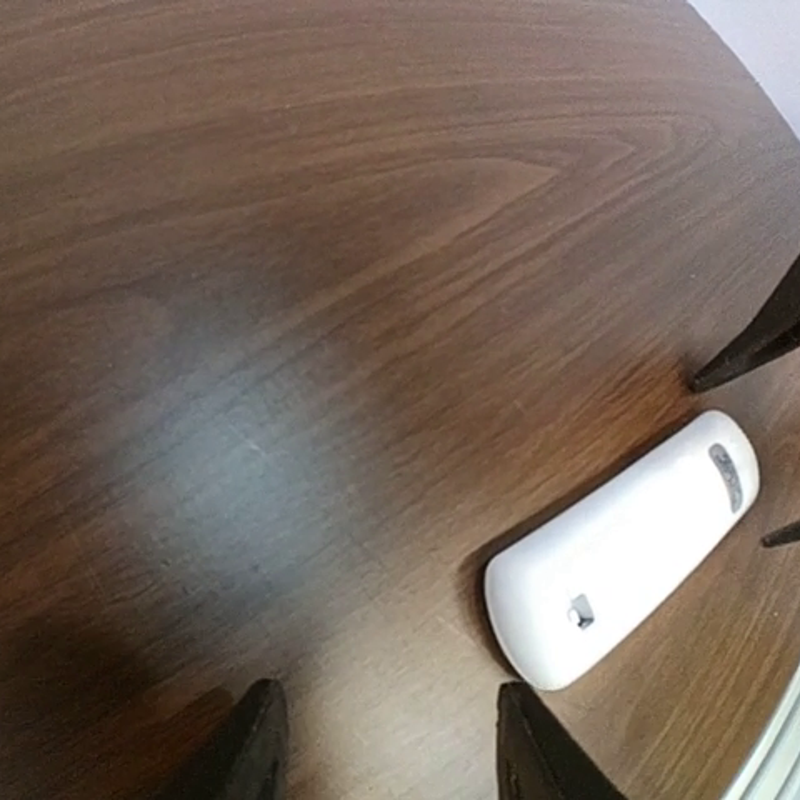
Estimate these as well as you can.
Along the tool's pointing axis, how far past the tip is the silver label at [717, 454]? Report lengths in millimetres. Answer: I'd say 103 mm.
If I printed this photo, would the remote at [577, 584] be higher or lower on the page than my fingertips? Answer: The remote at [577, 584] is higher in the photo.
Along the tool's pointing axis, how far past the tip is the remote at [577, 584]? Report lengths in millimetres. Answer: I'd say 50 mm.
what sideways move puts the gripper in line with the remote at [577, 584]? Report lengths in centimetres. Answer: 5.1 cm right or so.
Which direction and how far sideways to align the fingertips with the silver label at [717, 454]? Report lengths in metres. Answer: Best guess: 0.123 m right.
